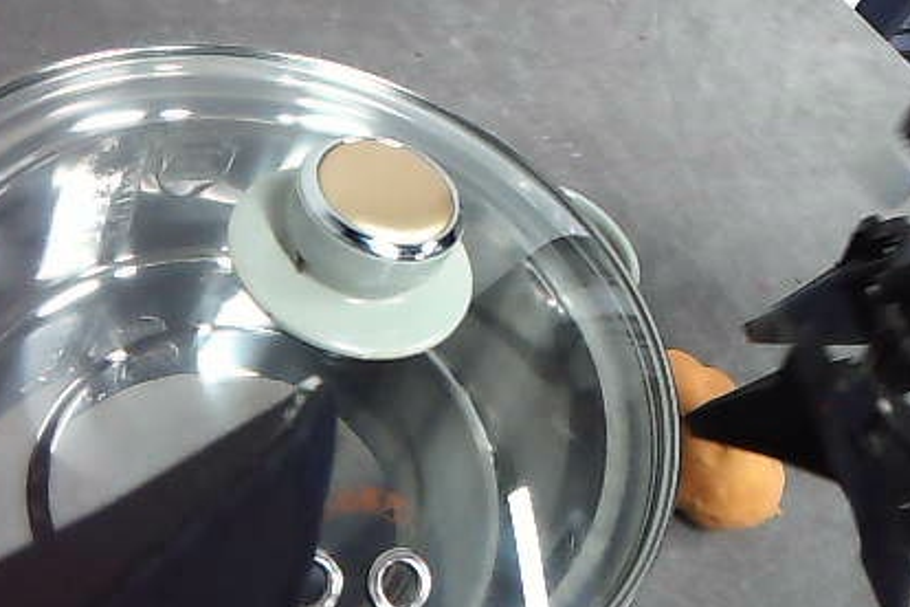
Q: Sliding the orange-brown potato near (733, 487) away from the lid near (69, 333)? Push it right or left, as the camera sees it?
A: Right
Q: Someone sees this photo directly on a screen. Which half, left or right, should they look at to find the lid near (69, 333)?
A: Left
